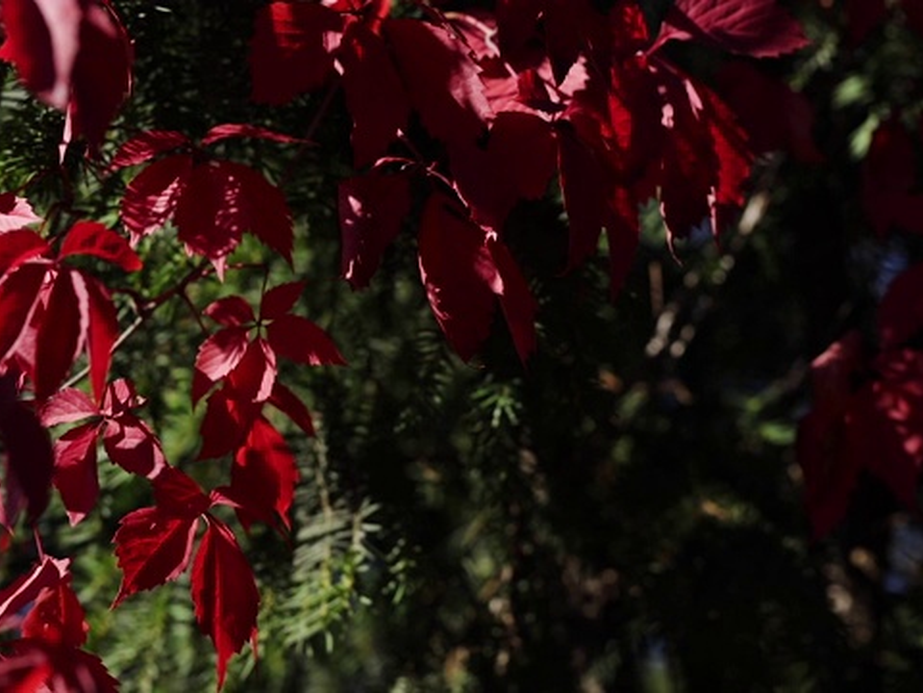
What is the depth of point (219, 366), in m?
1.93
